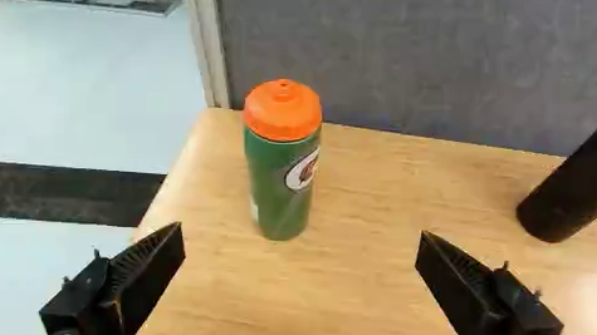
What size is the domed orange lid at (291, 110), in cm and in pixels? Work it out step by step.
Physical span ~ 6.7 cm
Edges: (244, 110), (321, 110)
Span in the image = 321 - 244 = 77 px
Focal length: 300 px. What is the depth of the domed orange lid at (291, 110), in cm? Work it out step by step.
Depth = focal length * physical span / span in the image = 300 * 6.7 / 77 = 26.1 cm
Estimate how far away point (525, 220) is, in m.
0.43
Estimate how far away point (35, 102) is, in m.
1.59
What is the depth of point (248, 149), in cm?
28.6
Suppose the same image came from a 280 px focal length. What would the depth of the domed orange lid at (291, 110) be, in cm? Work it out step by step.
Depth = focal length * physical span / span in the image = 280 * 6.7 / 77 = 24.4 cm
